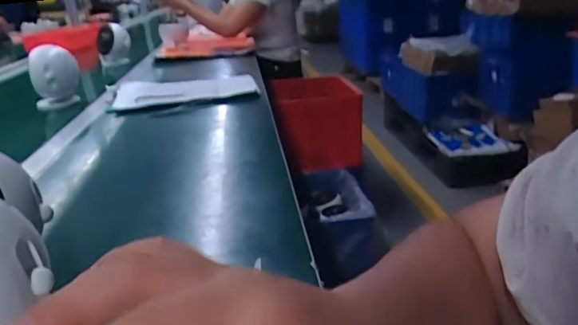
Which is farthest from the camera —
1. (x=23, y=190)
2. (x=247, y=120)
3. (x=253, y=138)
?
(x=247, y=120)

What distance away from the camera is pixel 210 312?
5.67 inches

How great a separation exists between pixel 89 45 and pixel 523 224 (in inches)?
83.26

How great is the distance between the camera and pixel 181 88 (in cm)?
103.6

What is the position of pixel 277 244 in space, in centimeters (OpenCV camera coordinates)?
(-1.1, 7.6, 45.5)

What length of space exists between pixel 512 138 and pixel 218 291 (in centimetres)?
247.0

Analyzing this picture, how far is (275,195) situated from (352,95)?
140.0 centimetres

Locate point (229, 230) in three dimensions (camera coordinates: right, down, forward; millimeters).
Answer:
(-60, 69, 498)

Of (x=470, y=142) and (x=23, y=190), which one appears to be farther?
(x=470, y=142)

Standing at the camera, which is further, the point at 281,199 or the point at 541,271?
the point at 281,199

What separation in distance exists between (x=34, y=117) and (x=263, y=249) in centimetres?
89.3

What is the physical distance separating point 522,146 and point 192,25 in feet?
5.215

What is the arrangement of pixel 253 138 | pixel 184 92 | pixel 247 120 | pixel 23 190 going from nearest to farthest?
pixel 23 190, pixel 253 138, pixel 247 120, pixel 184 92

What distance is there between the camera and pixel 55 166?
0.704 meters

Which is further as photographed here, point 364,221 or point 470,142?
point 470,142

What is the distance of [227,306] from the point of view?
0.148 metres

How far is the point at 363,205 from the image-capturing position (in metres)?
1.649

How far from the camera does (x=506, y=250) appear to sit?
26.9 centimetres

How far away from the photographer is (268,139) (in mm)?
804

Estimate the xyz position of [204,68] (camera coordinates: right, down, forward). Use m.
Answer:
(-0.274, -0.308, 1.600)

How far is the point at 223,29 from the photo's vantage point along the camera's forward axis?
2029mm

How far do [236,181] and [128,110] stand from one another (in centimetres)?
46.7

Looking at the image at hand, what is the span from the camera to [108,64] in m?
1.553
